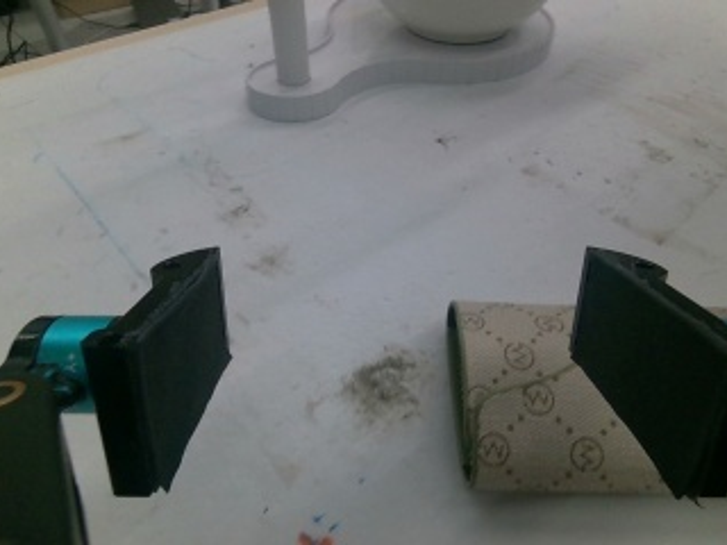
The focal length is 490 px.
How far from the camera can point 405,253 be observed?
8.44 inches

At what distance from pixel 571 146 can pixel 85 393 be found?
0.270 m

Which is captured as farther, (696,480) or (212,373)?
(212,373)

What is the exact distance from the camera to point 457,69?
1.058ft

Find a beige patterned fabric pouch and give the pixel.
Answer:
(516, 398)

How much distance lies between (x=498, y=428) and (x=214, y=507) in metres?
0.083

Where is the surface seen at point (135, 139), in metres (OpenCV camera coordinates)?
(-0.129, -0.075, 0.276)

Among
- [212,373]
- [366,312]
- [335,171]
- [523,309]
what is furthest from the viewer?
[335,171]

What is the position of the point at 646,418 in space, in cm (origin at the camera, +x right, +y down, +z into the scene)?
(4.8, 2.5, 8.4)

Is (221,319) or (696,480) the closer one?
(696,480)

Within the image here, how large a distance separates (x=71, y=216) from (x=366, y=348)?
0.157 m

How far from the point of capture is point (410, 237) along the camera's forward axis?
221mm

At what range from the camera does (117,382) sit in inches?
2.66

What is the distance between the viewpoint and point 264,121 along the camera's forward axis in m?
0.291

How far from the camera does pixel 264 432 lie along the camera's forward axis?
15.7 centimetres

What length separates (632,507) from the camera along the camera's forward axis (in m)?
0.142

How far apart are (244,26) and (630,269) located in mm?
391

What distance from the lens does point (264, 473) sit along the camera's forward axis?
14.8cm
